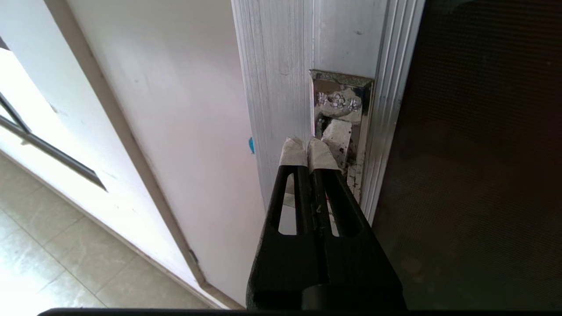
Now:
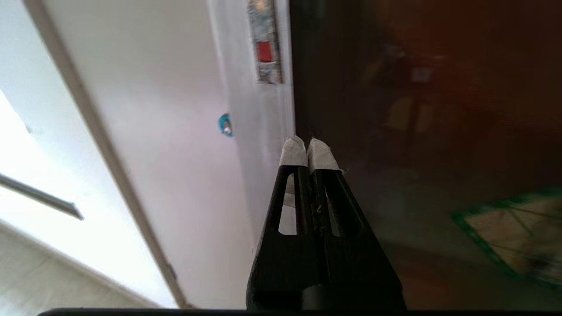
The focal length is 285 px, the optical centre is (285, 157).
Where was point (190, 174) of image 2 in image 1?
[215, 182]
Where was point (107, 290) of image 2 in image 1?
[134, 256]
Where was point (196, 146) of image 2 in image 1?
[222, 157]
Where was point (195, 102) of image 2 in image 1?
[223, 114]
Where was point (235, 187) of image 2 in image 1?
[263, 204]
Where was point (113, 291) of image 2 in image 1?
[139, 257]
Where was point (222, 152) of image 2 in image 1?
[251, 170]
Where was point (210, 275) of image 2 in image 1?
[231, 268]
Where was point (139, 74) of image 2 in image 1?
[161, 75]
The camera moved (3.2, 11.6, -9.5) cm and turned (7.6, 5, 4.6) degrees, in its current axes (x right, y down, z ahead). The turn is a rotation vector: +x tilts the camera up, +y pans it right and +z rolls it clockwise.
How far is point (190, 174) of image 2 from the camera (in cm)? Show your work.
Match in image 1: (215, 182)
Lens distortion: small
Without the rotation = (215, 182) rotated by (-7.6, -5, -4.6) degrees = (190, 229)
Disparity in y = 229 − 174 = 55 px
Pixels from centre = 229 − 157 = 72 px
Depth = (focal length × move down − pixels from centre × move ahead) ÷ disparity = (285 × 11.6 − 72 × (-9.5)) ÷ 55 = (3306 − (-684)) ÷ 55 = 3990 ÷ 55 = 72.5 cm
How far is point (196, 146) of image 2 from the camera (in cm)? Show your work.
Match in image 1: (222, 157)
Lens distortion: small
Without the rotation = (222, 157) rotated by (-7.6, -5, -4.6) degrees = (196, 202)
Disparity in y = 202 − 146 = 56 px
Pixels from centre = 202 − 157 = 45 px
Depth = (focal length × move down − pixels from centre × move ahead) ÷ disparity = (285 × 11.6 − 45 × (-9.5)) ÷ 56 = (3306 − (-427.5)) ÷ 56 = 3733.5 ÷ 56 = 66.7 cm
